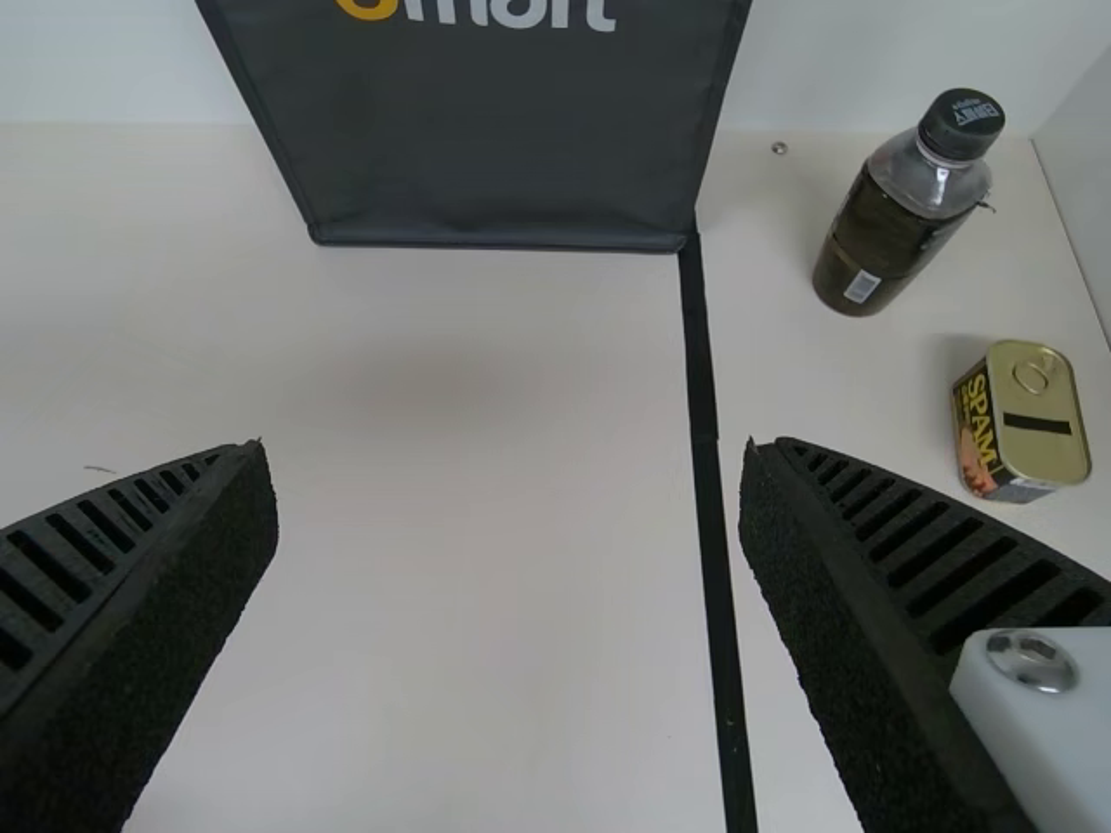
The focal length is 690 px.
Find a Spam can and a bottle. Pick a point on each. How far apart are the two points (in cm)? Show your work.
Spam can: at (1016, 406), depth ~ 43.6 cm
Bottle: at (920, 186), depth ~ 41.2 cm
Offset in the image plane ~ 15.3 cm
Depth offset = 43.6 - 41.2 = 2.4 cm
Straight-line distance = sqrt(offset in the image plane**2 + depth offset**2) = sqrt(15.3**2 + 2.4**2) = 15.5 cm
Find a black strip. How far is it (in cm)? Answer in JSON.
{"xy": [738, 797], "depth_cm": 38.0}
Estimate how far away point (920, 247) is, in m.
0.441
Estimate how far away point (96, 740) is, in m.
0.068
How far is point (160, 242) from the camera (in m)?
0.540
